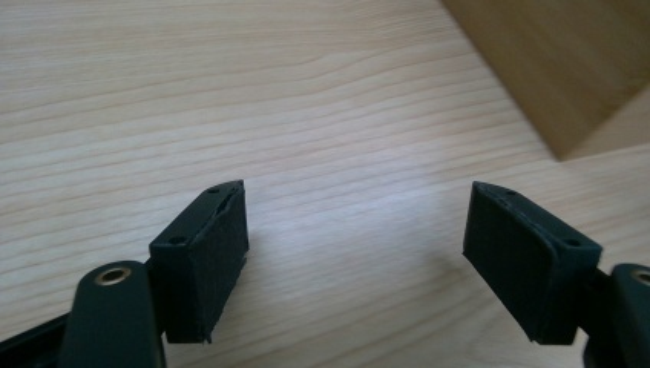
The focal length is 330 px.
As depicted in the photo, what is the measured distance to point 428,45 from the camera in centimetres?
16.3

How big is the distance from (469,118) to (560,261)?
0.092 meters

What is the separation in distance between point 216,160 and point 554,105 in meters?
0.131

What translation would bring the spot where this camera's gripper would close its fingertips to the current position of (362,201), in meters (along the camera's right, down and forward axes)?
(0.003, 0.000, 0.004)

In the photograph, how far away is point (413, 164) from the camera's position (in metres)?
0.126

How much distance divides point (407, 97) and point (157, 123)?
0.103 metres

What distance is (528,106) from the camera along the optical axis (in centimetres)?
14.1

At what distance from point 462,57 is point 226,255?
0.478ft

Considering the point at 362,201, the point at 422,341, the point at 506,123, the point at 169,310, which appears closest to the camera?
the point at 169,310

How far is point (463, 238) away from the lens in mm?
108

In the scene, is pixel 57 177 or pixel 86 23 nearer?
pixel 57 177

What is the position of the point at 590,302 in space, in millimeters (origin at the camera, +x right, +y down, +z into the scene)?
(49, 22, 61)

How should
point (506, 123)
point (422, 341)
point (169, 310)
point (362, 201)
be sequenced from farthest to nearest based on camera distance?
point (506, 123)
point (362, 201)
point (422, 341)
point (169, 310)

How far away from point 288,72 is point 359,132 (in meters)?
0.043

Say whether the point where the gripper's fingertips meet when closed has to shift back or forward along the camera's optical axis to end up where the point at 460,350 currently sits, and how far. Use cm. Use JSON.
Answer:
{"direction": "back", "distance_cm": 1.9}

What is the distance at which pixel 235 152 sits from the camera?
12.3 cm

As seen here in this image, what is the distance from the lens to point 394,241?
109 mm

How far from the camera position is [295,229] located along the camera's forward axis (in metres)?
0.109

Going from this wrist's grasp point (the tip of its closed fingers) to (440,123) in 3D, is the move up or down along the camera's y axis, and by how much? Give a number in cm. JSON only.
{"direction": "up", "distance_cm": 3.2}

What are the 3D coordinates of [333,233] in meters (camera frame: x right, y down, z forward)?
(0.003, 0.017, 0.109)

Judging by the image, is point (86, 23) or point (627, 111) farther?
point (86, 23)

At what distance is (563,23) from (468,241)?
3.48 inches

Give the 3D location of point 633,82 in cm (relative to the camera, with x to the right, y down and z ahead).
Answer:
(9.5, -3.1, 10.1)

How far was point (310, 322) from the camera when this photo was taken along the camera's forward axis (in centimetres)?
9.5

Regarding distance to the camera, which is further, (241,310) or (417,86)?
(417,86)

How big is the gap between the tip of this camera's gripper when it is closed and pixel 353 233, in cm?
1.0

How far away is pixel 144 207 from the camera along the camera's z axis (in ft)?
0.360
